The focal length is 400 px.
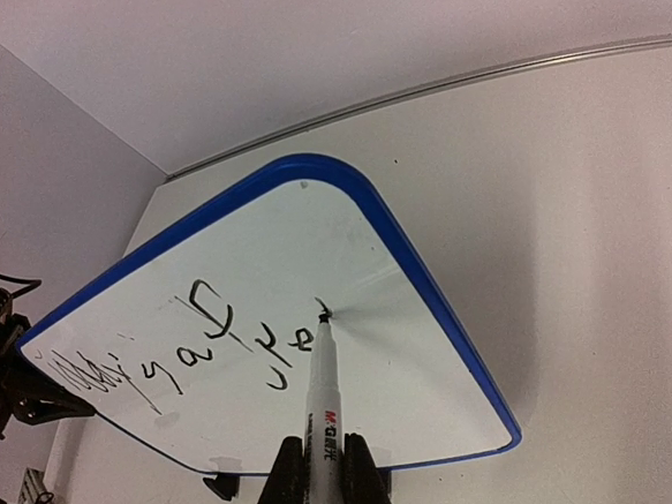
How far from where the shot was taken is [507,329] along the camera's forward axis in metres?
0.26

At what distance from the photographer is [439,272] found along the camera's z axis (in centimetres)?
31.9

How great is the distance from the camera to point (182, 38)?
1.675 feet

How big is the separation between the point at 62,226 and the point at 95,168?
0.15 metres

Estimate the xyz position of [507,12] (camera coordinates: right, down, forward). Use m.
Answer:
(0.191, -0.264, 0.356)

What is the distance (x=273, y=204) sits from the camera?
0.11 m

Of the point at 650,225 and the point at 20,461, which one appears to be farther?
the point at 20,461

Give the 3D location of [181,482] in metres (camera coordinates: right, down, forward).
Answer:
(-0.167, 0.253, 0.362)

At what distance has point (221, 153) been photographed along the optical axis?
0.74 metres

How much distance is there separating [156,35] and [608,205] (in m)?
0.63

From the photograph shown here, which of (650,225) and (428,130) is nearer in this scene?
(650,225)

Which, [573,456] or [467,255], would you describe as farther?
[467,255]

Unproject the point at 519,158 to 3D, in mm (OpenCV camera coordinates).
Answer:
(164, -83, 325)

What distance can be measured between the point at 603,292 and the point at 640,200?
82 millimetres

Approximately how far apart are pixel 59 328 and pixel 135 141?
740mm

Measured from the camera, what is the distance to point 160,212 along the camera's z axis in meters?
0.75

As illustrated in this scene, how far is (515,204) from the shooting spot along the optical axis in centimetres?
30.6

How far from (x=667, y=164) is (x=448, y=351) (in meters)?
0.26

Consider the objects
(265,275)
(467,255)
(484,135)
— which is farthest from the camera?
(484,135)

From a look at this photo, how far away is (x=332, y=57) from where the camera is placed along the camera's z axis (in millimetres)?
489

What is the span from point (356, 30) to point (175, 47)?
0.961 ft

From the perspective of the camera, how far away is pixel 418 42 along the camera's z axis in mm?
432

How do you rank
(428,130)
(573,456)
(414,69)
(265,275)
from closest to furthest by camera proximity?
(265,275), (573,456), (428,130), (414,69)
